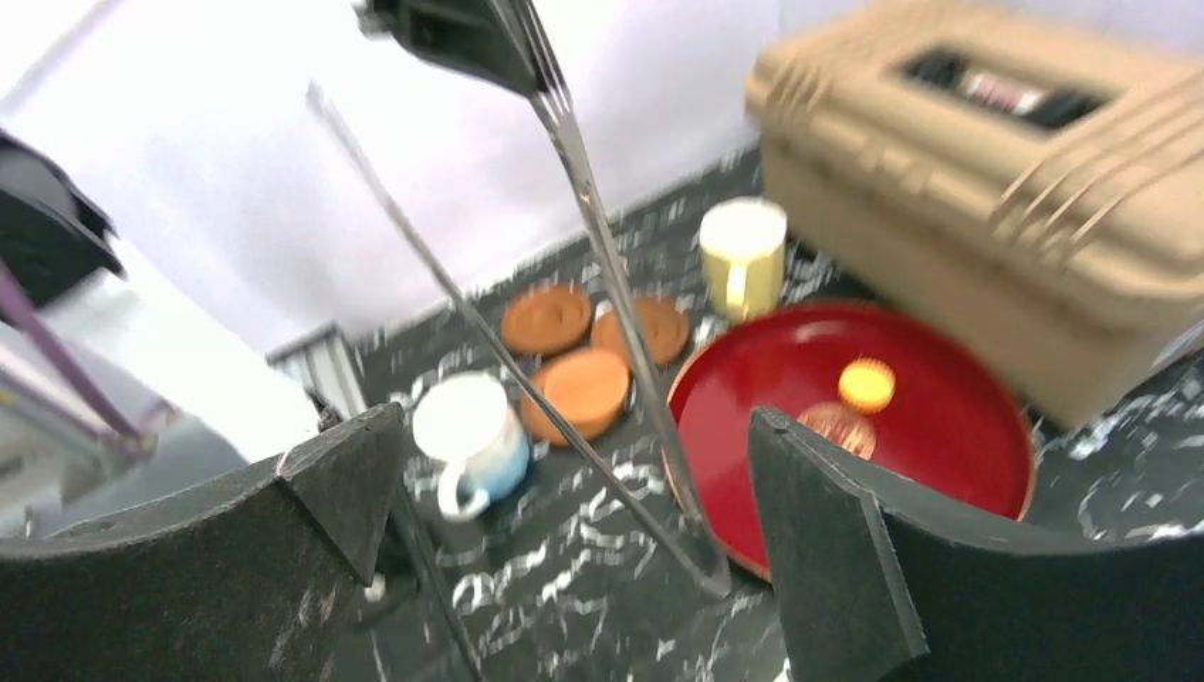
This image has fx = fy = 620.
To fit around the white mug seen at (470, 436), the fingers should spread 8.3 cm.
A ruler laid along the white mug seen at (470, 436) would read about 12.2 cm.
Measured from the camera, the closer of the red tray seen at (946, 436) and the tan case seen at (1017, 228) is the tan case.
